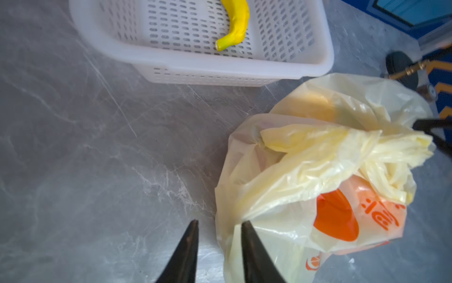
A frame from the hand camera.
Prompt: tool tip to the banana, distance please
Roughly is fine. Say it as you would aloud.
Response: thirty centimetres

Prompt: What distance is the white basket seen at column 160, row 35 from the robot's fingertips? Roughly is fine. Say it as you would aloud.
Response: twenty-six centimetres

